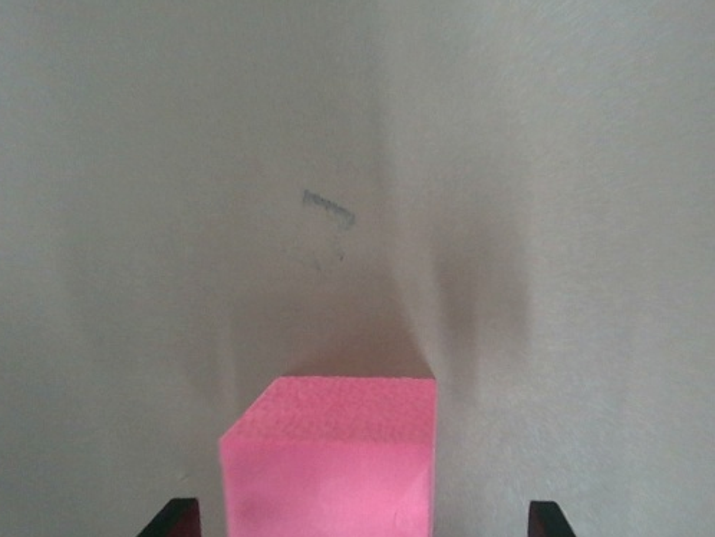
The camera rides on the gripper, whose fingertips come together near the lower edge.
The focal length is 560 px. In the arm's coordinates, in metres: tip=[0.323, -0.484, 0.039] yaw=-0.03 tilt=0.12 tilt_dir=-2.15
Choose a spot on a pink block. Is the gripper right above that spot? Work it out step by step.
Pink block: pixel (329, 455)
Where the gripper would land: (364, 532)
Error right in the picture ≈ -0.007 m
Error up in the picture ≈ 0.030 m
Picture right, in the arm's axes = (cos(yaw), sin(yaw)) = (cos(-0.03), sin(-0.03)) = (1.000, -0.030)
Picture up, in the arm's axes = (-sin(yaw), cos(yaw)) = (0.030, 1.000)
Move = error right * picture right + error up * picture up = -0.007 * (1.000, -0.030) + 0.030 * (0.030, 1.000) = (-0.006, 0.030) m
Target = tip + move = (0.323, -0.484) + (-0.006, 0.030) = (0.317, -0.454) m
Distance to move = sqrt((-0.006)^2 + 0.030^2) = 0.031 m
Lined up (within 0.02 m)? 0.031 >= 0.02, so no
